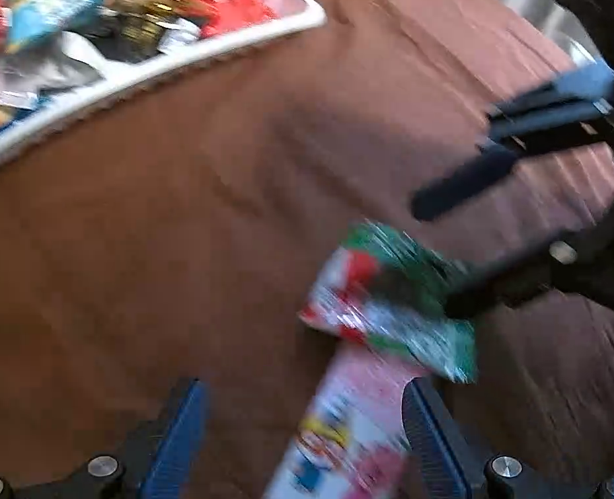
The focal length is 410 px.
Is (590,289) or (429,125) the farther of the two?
(429,125)

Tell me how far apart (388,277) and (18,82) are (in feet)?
0.796

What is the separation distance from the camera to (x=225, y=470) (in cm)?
14.6

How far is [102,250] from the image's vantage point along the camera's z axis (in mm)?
182

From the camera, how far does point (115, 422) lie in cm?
14.7

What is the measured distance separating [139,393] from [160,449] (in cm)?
8.7

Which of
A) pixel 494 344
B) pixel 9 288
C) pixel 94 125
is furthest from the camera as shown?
pixel 94 125

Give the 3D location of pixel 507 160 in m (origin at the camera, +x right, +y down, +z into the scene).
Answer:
(0.090, -0.041, 0.167)

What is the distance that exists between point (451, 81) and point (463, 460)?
305 millimetres

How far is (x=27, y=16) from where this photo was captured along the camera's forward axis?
0.546ft

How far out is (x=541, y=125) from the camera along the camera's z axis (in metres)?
0.156

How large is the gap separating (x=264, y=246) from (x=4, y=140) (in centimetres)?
15.3

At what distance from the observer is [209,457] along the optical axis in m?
0.148

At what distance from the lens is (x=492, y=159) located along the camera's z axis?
0.168 meters

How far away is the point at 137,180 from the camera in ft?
0.671

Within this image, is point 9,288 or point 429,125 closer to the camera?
point 9,288

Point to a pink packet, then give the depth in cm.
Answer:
(335, 466), 15.1 cm

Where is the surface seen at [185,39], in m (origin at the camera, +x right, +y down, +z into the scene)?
(-0.077, -0.137, 0.235)
